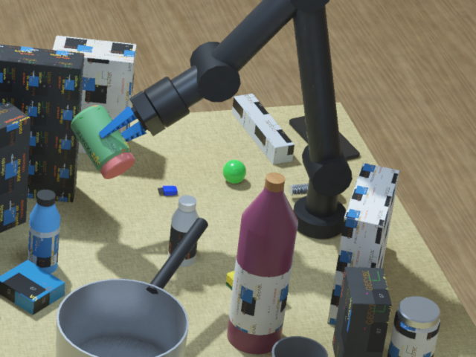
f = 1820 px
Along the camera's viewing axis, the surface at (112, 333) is 9 feet out.
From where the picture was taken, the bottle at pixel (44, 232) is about 10 feet away.
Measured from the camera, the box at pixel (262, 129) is 11 feet away.
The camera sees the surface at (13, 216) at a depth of 10 feet.
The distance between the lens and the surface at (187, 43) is 18 feet.
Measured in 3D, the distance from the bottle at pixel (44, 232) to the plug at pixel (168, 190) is 1 foot.
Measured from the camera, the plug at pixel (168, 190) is 11 feet away.
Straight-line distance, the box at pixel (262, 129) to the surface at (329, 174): 1 foot.
